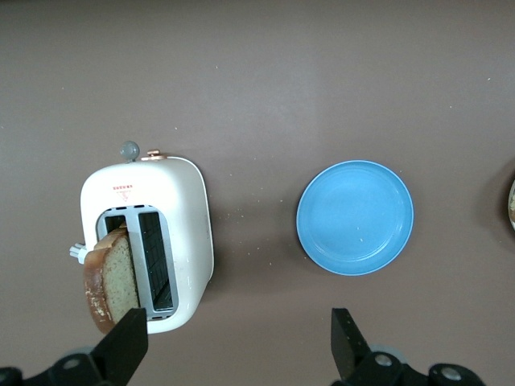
With y measured downward from the top of the image, whose center has the lower y number, the toaster seen at (154,193) or the bread slice seen at (109,279)?
a: the toaster
b: the bread slice
Answer:
a
Scanning the camera image from right to left, does the bread slice seen at (109,279) show up earlier than the gripper?
a: no
b: yes
Answer:
a
Suppose the image is a map with north at the top. Is the bread slice seen at (109,279) north of the toaster seen at (154,193)?
a: yes
b: no
Answer:
b
